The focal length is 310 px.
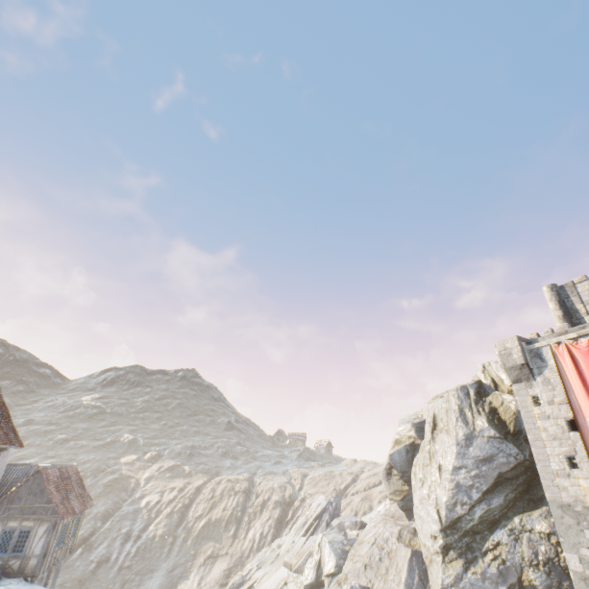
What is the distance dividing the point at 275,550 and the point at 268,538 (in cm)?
425

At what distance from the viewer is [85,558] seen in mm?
38782

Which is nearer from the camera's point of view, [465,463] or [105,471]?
[465,463]

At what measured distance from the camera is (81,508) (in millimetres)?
24231

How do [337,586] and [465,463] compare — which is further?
[337,586]

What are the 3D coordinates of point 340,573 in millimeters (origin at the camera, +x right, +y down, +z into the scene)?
(4291, 25751, 28361)

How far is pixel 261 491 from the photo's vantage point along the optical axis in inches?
2220

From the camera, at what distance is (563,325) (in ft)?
61.3

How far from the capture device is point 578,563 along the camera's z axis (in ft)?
51.0

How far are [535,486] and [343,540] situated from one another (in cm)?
2072

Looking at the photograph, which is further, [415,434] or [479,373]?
[415,434]

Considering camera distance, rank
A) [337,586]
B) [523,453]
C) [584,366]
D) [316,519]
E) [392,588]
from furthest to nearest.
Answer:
[316,519] > [337,586] > [392,588] > [523,453] > [584,366]

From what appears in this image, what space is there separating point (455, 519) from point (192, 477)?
57.2m

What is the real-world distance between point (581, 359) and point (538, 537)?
10981 millimetres

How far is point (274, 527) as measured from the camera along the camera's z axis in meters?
46.0

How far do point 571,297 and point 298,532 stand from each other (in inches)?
1544

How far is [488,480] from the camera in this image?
20789 millimetres

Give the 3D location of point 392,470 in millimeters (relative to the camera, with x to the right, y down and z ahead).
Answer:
(10616, 19005, 33076)

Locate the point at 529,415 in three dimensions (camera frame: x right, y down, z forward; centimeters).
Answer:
(1477, 760, 1909)

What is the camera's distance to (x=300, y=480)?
62832 millimetres

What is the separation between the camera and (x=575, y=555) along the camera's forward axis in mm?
15704

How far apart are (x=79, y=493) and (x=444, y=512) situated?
28507 mm

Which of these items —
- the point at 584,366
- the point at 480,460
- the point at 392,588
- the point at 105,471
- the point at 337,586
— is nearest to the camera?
the point at 584,366
